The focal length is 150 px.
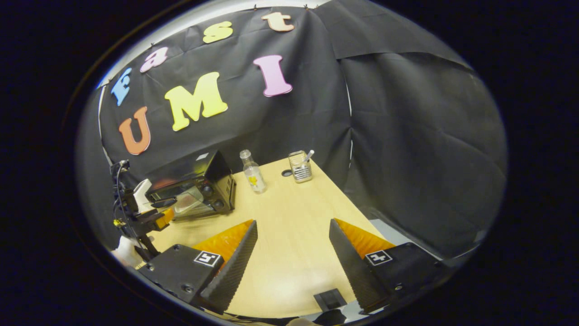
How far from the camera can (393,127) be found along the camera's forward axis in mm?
595

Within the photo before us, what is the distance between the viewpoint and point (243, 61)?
58.4cm

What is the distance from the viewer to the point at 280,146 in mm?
853

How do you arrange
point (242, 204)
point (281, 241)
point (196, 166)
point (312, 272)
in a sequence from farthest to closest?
1. point (242, 204)
2. point (196, 166)
3. point (281, 241)
4. point (312, 272)

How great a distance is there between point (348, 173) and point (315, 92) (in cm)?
73.6

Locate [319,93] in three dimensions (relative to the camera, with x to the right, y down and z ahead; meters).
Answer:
(0.173, -0.506, 0.763)

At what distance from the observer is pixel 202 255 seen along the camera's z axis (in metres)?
0.063

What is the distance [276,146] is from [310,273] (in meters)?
0.746

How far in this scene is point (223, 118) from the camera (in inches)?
27.56

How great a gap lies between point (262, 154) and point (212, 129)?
0.345 metres

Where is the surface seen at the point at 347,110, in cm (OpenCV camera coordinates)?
(38.6, -43.6, 85.7)

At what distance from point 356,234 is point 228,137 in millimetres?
809

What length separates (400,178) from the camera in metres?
0.656

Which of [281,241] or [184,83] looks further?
[184,83]

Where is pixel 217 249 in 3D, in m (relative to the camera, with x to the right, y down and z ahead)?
(-0.055, 0.071, 0.082)

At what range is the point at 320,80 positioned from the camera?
72.4cm

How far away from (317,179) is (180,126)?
2.719 feet

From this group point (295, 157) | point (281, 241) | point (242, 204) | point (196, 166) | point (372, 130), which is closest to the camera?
point (281, 241)

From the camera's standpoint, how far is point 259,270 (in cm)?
27.0

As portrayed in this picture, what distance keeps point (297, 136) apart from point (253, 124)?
270 mm

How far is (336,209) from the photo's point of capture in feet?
1.357

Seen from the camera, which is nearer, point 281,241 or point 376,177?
point 281,241

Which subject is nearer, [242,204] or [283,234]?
[283,234]
